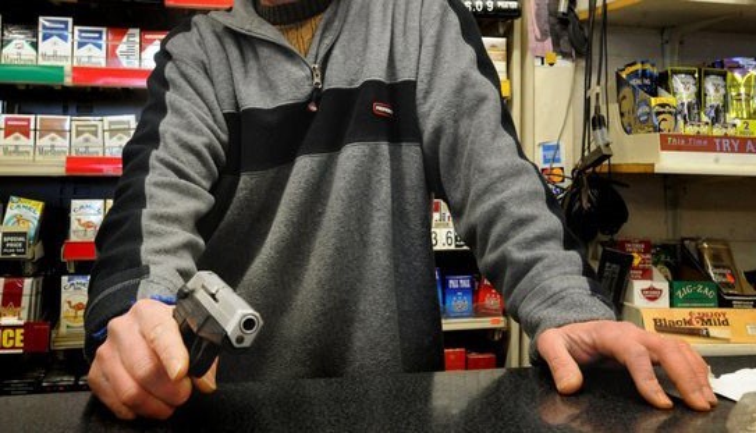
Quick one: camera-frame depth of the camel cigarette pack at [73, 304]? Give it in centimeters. 129.2 cm
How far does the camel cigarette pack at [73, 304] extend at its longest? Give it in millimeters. 85 mm
